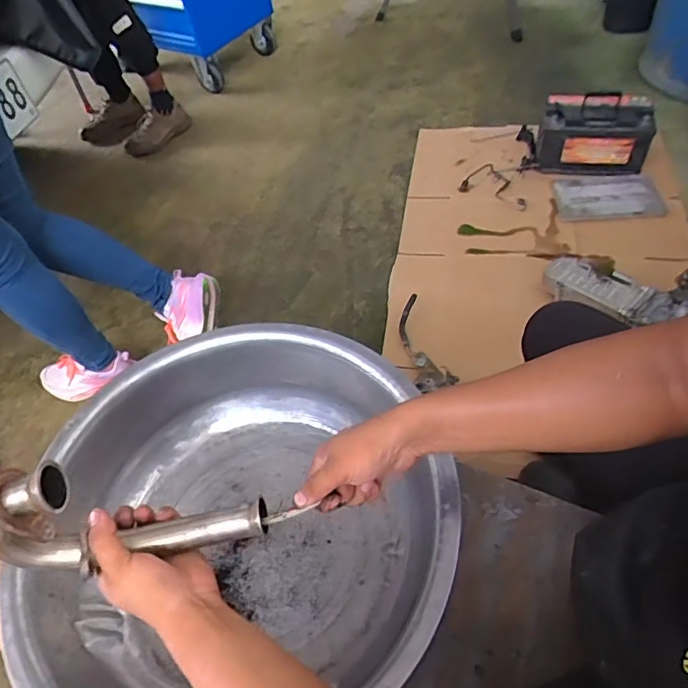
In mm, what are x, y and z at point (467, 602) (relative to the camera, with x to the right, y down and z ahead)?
(149, 312, 649)

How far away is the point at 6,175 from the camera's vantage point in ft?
3.420

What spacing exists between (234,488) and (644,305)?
0.957m

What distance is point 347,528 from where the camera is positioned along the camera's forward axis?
718 mm

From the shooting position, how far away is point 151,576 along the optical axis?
0.463 metres

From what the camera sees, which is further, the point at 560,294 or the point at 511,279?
the point at 511,279

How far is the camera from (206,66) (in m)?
2.277

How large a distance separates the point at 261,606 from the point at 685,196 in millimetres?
1549

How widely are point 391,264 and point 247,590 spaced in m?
1.052

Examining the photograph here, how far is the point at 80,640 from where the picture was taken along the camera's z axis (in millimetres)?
616

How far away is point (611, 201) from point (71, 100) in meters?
2.191

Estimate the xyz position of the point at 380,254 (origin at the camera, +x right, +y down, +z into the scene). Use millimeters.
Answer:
(106, -263, 1578)

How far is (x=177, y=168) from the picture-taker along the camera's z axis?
1.961 metres

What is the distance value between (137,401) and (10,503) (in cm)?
32.9

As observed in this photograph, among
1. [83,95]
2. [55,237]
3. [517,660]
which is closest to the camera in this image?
[517,660]

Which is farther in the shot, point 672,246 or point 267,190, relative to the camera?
point 267,190

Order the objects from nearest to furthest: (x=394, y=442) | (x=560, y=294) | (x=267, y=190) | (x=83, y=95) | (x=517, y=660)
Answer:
(x=394, y=442) < (x=517, y=660) < (x=560, y=294) < (x=267, y=190) < (x=83, y=95)

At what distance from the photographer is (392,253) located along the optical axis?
61.96 inches

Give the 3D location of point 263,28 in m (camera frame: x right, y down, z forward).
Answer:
(-0.359, -1.409, 2.397)

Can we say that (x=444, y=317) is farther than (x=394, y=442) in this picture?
Yes

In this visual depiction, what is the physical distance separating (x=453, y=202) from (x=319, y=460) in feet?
4.249

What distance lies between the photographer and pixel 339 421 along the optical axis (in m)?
0.793

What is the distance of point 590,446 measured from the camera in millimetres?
469
